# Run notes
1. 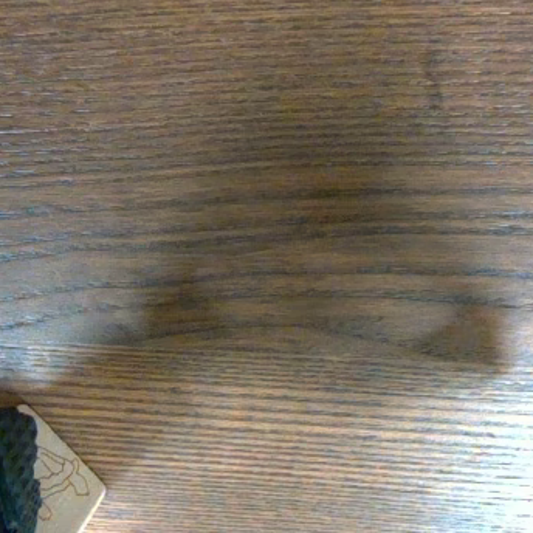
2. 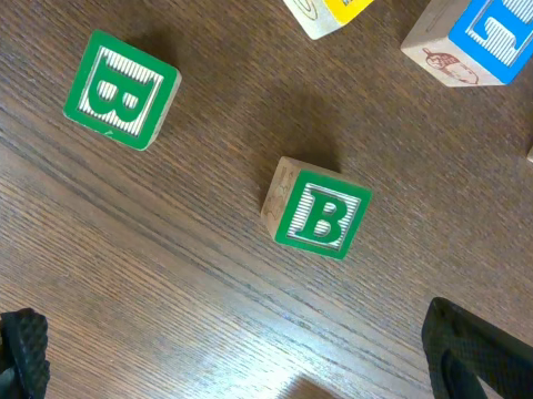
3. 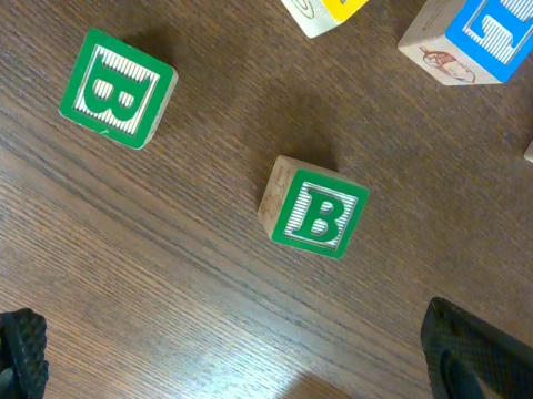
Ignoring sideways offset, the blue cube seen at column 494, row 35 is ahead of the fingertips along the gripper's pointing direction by 6 centimetres.
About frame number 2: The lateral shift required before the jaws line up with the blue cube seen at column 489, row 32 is 9 centimetres right.
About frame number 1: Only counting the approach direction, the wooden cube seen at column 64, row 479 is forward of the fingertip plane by 1 centimetre.
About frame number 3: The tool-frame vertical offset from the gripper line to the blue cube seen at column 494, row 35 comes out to 7 centimetres up.
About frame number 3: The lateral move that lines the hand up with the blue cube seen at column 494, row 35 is 9 centimetres right.
